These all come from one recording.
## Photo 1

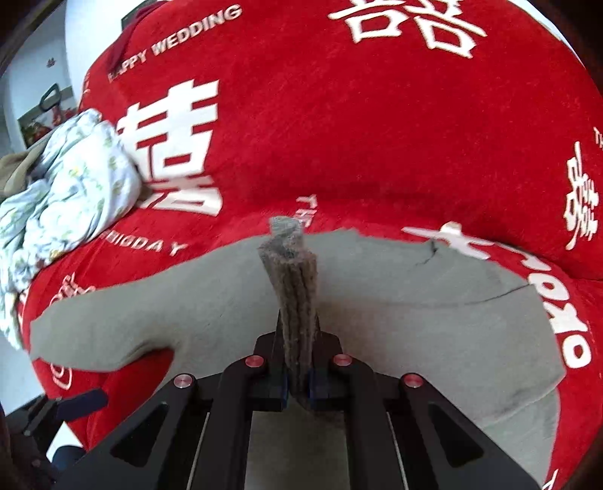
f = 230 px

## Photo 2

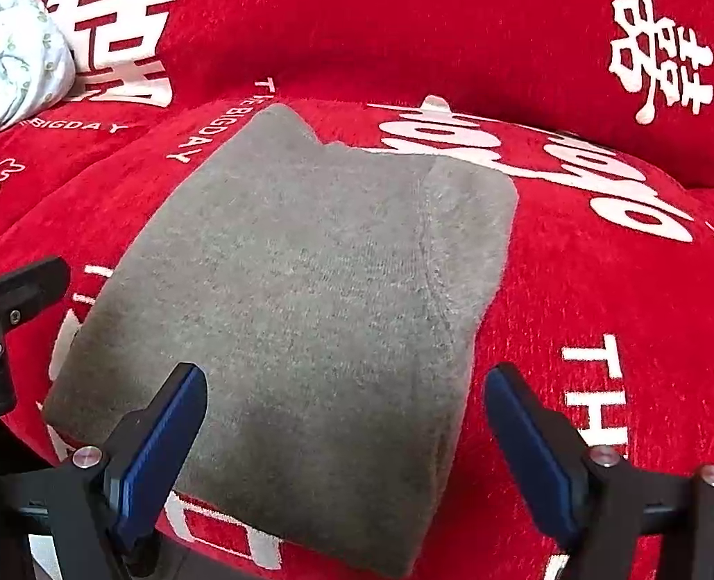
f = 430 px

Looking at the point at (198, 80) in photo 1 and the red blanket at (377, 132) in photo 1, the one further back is the point at (198, 80) in photo 1.
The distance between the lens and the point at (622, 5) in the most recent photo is 0.390m.
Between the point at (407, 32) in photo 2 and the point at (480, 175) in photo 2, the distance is 0.319m.
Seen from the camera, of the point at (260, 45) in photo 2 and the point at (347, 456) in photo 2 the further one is the point at (260, 45) in photo 2.
